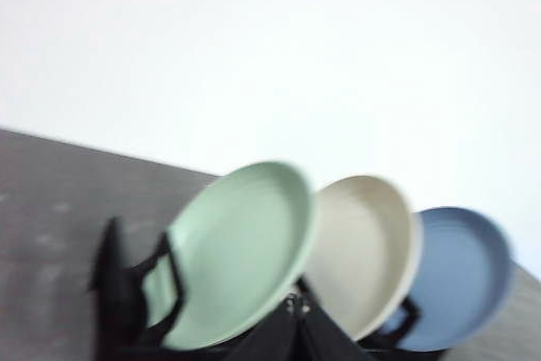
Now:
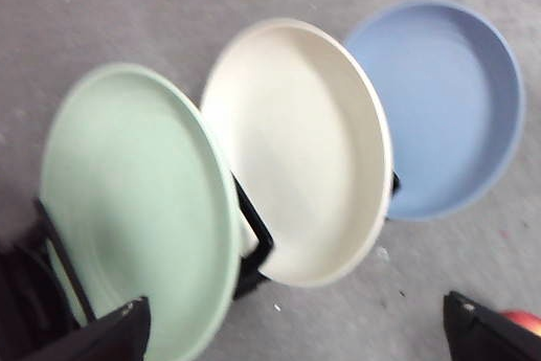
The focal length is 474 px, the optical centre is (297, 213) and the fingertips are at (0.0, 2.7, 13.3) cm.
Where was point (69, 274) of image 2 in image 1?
[173, 273]
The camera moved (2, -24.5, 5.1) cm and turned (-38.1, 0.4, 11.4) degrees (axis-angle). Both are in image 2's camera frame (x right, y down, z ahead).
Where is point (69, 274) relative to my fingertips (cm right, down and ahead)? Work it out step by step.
Match in image 1: (173, 273)
Lens distortion: small
Without the rotation = (173, 273) rotated by (38.1, -0.4, -11.4) degrees = (133, -38)
Disparity in y = -38 - 274 = -312 px
Pixels from centre = -38 - 213 = -251 px
Depth = (focal length × move down - pixels from centre × move ahead) / disparity = (474 × (-24.5) - (-251) × 5.1) / (-312) = (-11613 - (-1280.1)) / (-312) = -10332.9 / (-312) = 33.1 cm
Right of the camera = (x - centre x) × depth / focal length = (69 - 297) × 33.1 / 474 = -15.9 cm
Down from the camera = (y - centre y) × depth / focal length = (274 - 213) × 33.1 / 474 = 4.3 cm
Offset = (right, down, depth) - fingertips = (-15.9, 4.3, 33.1) - (0.0, 2.7, 13.3) = (-15.9, 1.6, 19.8) cm
If I closed now, would that point be between the fingertips? no
